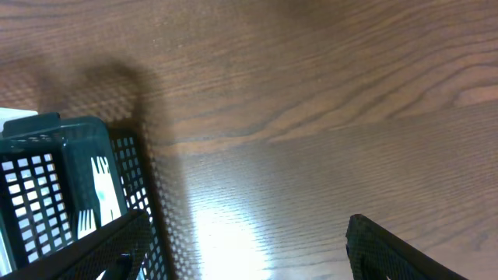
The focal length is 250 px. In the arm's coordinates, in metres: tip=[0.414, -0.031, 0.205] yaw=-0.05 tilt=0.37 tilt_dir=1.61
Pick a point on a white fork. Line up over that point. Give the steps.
White fork: pixel (89, 218)
Spot straight below the gripper: (253, 157)
Gap right in the image ≈ -0.208 m
Gap up in the image ≈ -0.080 m
Image right, in the arm's axes = (cos(yaw), sin(yaw)) = (cos(-0.05), sin(-0.05)) = (0.999, -0.050)
Image up, in the arm's axes = (-sin(yaw), cos(yaw)) = (0.050, 0.999)
Move = gap right × image right + gap up × image up = -0.208 × (0.999, -0.050) + (-0.080) × (0.050, 0.999) = (-0.212, -0.070) m
Goal = tip + move = (0.414, -0.031) + (-0.212, -0.070) = (0.202, -0.101) m
Distance to move = √((-0.212)² + (-0.070)²) = 0.223 m
Lined up before the move (within 0.02 m)? 0.223 ≥ 0.02, so no
